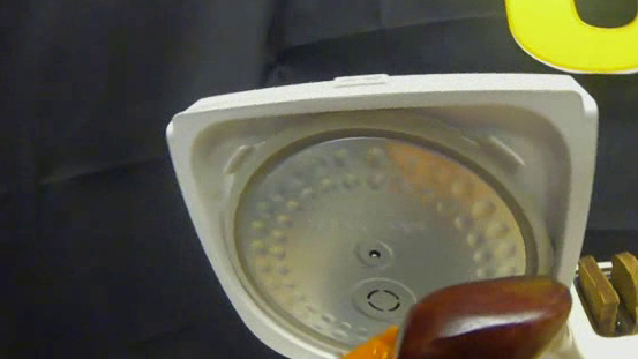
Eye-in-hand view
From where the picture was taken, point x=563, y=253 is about 0.156 metres away.
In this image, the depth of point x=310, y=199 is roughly 0.198 metres.
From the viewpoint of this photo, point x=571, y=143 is 0.133 metres away.
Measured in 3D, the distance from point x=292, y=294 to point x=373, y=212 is 0.087 metres.
